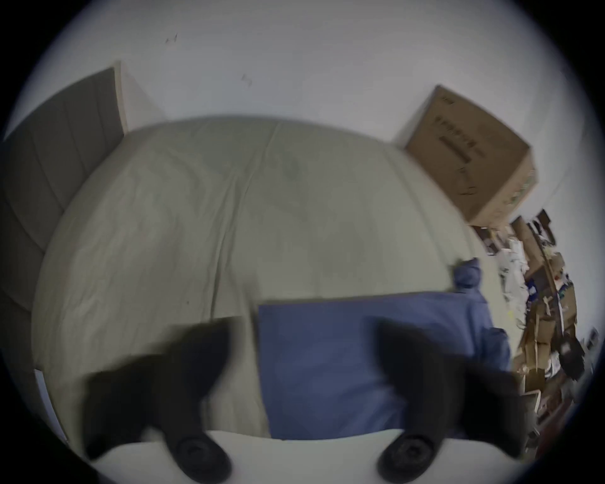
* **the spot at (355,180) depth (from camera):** 424 mm
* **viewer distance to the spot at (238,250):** 243 mm
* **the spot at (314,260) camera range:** 263 mm
